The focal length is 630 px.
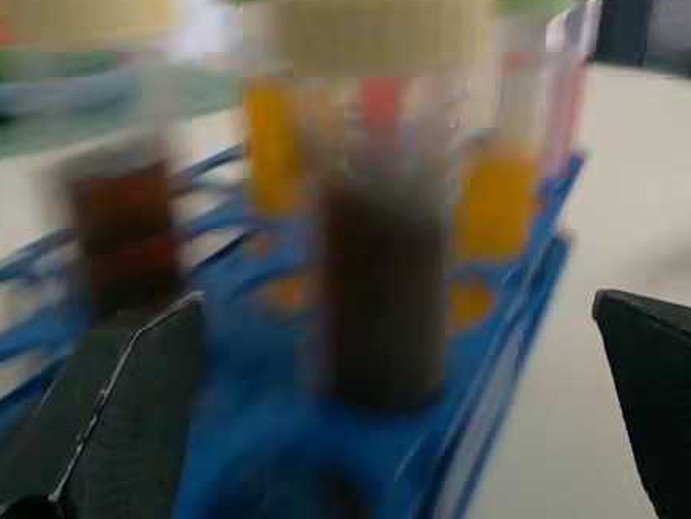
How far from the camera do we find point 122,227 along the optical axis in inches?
5.09

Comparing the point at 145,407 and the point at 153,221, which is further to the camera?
the point at 153,221

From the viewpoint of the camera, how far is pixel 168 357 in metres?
0.084

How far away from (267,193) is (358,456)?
0.104 m

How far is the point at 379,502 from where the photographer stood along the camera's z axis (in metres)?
0.100

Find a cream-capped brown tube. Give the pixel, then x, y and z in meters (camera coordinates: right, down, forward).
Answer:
[384, 191], at (0.006, -0.011, 0.101)

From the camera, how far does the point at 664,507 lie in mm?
83

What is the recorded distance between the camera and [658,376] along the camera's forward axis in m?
0.083

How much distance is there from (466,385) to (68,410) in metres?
0.081

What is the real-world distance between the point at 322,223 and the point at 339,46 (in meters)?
0.030

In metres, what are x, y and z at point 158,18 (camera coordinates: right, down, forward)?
(-0.035, -0.045, 0.116)

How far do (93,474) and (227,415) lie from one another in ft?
0.197

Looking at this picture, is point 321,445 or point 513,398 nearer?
point 321,445

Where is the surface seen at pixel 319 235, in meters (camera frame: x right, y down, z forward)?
(-0.004, -0.004, 0.109)

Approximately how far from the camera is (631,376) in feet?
0.301

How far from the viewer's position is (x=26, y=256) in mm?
174

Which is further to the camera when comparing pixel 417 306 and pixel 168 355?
pixel 417 306

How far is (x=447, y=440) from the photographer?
114 mm
